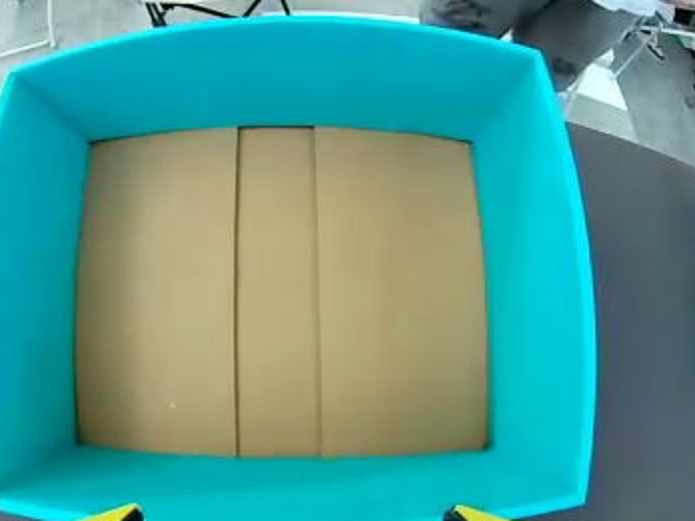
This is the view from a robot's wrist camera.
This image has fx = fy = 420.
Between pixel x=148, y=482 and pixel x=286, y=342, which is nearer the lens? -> pixel x=148, y=482
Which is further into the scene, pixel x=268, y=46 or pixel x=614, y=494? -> pixel x=614, y=494
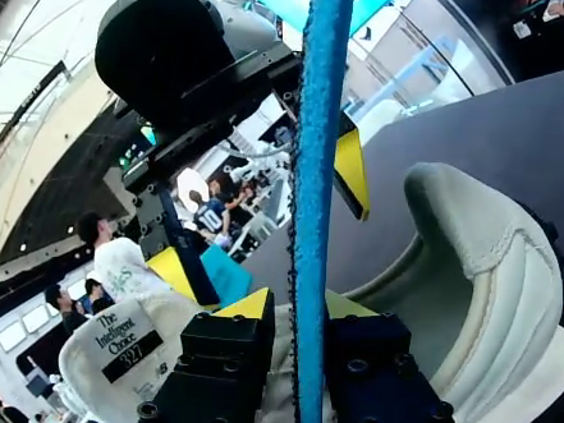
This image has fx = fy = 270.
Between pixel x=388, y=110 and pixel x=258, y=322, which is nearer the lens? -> pixel x=258, y=322
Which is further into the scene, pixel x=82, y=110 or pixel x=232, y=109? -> pixel x=82, y=110
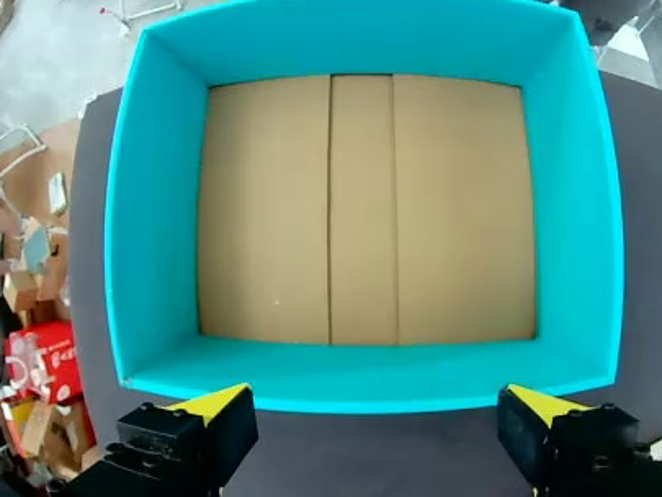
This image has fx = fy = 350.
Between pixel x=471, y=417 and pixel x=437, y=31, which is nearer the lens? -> pixel x=437, y=31
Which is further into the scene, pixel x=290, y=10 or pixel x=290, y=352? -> pixel x=290, y=352
